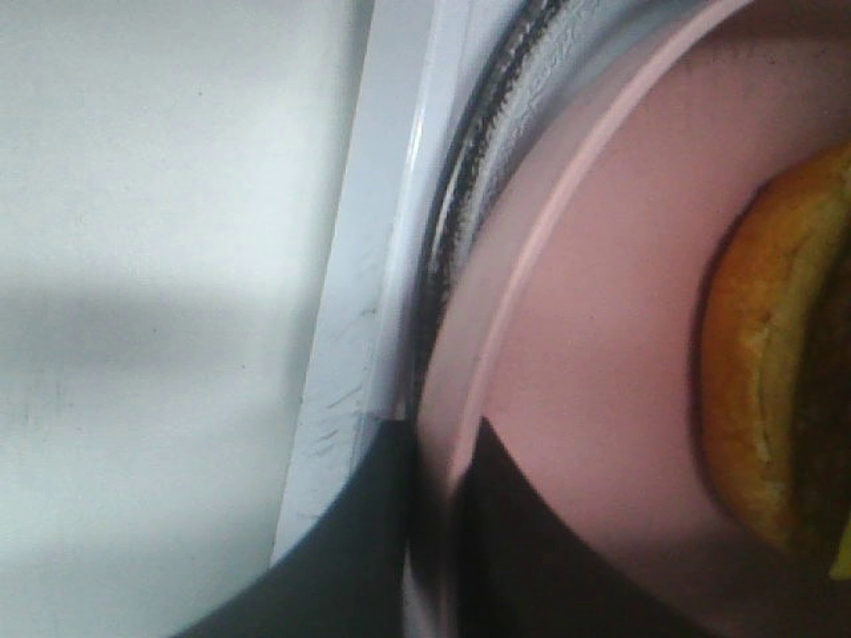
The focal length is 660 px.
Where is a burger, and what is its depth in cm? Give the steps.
Location: (785, 372)
Edges: (773, 181), (773, 545)
Apparent span = 545 - 181 = 364 px
Physical span ~ 8.5 cm
Depth = focal length * physical span / apparent span = 660 * 8.5 / 364 = 15.4 cm
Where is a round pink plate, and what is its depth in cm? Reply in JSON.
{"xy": [599, 331], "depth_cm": 15.1}
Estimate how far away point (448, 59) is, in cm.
12.8
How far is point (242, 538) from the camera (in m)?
0.17
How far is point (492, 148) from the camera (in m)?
0.13
